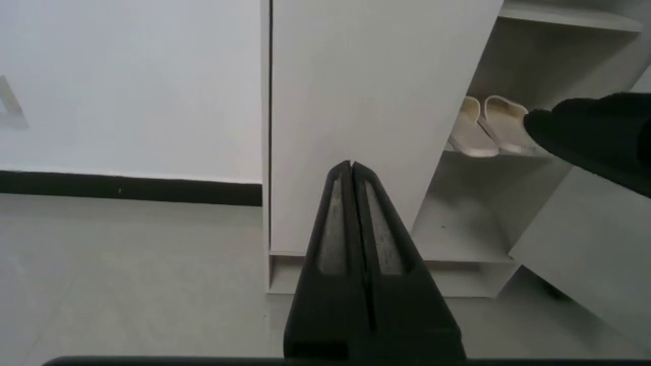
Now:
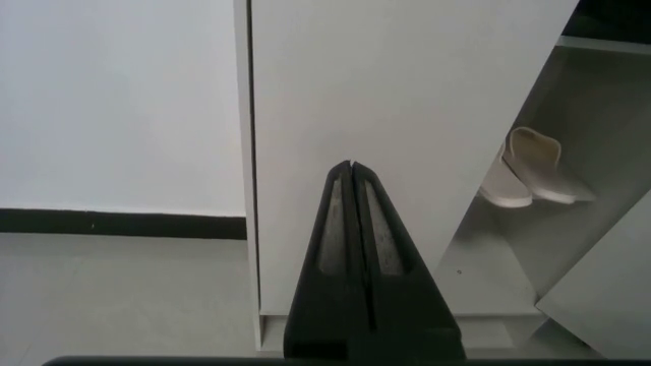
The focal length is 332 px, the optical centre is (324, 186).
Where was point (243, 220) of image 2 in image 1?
[258, 187]
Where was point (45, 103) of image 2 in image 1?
[82, 72]
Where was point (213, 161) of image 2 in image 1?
[231, 130]
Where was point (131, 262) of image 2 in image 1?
[156, 222]
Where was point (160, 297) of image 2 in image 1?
[182, 252]
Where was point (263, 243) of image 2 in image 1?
[280, 194]
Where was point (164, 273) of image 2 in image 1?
[185, 233]
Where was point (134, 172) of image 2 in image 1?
[159, 139]
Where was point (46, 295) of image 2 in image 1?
[81, 247]
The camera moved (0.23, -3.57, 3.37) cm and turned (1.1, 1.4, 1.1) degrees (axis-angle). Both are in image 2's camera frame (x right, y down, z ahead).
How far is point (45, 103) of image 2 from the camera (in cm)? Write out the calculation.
Match in image 1: (82, 72)
Lens distortion: small
Without the rotation = (82, 72) rotated by (-1.1, -1.4, -1.1) degrees = (69, 82)
Disparity in x = 69 - 45 = 24 px
Pixels from centre = 69 - 324 = -255 px
Depth = (focal length * move right - pixels from centre * move ahead) / disparity = (332 * 0.23 - (-255) * 3.37) / 24 = (76.36 - (-859.35)) / 24 = 935.71 / 24 = 39.0 cm
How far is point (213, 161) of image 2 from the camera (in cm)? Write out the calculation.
Match in image 1: (231, 130)
Lens distortion: small
Without the rotation = (231, 130) rotated by (-1.1, -1.4, -1.1) degrees = (221, 138)
Disparity in y = 138 - 161 = -23 px
Pixels from centre = 138 - 186 = -48 px
Depth = (focal length * move down - pixels from centre * move ahead) / disparity = (332 * (-3.57) - (-48) * 3.37) / (-23) = (-1185.24 - (-161.76)) / (-23) = -1023.48 / (-23) = 44.5 cm
